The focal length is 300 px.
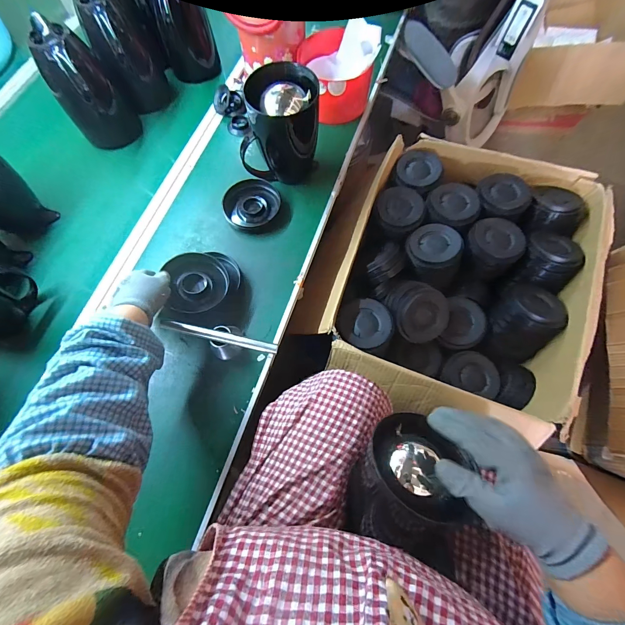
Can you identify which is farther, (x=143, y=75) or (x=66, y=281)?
(x=143, y=75)

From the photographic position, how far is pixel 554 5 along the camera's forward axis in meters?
1.50

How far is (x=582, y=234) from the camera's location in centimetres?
71.1

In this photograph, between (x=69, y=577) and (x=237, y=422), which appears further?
(x=237, y=422)

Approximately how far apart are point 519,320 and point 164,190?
82.9cm

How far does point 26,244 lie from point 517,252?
107.2 cm

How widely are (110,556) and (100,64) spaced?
873 millimetres

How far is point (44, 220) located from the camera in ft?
2.12

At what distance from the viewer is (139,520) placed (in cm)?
46.3

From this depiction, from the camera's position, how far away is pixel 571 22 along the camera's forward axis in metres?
1.50

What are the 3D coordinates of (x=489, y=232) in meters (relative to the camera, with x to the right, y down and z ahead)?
(0.407, -0.184, 0.691)

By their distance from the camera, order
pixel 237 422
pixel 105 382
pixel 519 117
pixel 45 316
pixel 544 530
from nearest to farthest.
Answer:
pixel 544 530 → pixel 105 382 → pixel 237 422 → pixel 45 316 → pixel 519 117

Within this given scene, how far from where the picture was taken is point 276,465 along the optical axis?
1.326 ft

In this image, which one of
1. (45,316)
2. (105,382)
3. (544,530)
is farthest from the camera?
(45,316)

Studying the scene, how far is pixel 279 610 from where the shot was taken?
20.9cm

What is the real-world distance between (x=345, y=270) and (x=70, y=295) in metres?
0.55

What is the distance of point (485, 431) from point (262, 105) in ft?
1.97

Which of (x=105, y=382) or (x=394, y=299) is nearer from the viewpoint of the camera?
(x=105, y=382)

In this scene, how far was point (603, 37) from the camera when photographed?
1428 millimetres

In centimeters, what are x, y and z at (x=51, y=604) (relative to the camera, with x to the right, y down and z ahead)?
(-15.1, 16.9, 17.4)

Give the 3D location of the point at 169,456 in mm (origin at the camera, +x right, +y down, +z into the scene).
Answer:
(-236, 237, 496)

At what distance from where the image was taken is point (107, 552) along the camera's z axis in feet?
0.69

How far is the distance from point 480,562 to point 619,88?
72.14 inches
